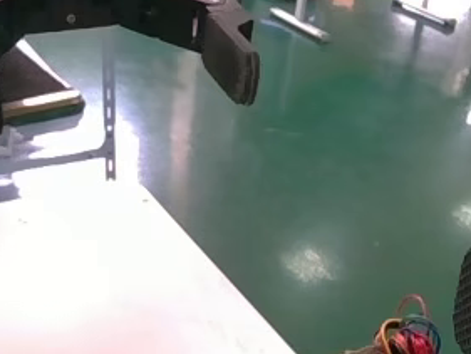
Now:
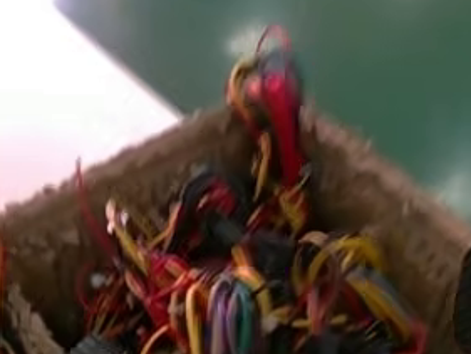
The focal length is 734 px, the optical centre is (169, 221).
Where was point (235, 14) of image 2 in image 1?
[308, 240]
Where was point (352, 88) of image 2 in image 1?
hidden
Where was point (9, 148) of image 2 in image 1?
[133, 338]
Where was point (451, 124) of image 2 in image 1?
out of view
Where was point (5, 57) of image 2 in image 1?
[136, 258]
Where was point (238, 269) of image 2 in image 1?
out of view
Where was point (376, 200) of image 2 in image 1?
out of view
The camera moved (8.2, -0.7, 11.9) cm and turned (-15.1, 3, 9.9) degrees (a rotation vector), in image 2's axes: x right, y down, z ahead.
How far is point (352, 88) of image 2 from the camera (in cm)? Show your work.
Same point in image 1: hidden, so can't triangulate
Estimated depth ~ 177.7 cm
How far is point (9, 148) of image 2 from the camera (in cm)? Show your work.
Same point in image 1: (133, 338)
Lens distortion: small
Corrected for the turn = (133, 338) rotated by (15.1, -3, -9.9) degrees = (99, 152)
Disparity in x = 99 - 9 = 90 px
Pixels from centre = 99 - 169 = -70 px
Depth = (focal length * move right - pixels from centre * move ahead) / disparity = (734 * 8.2 - (-70) * 11.9) / 90 = (6018.8 - (-833)) / 90 = 6851.8 / 90 = 76.1 cm
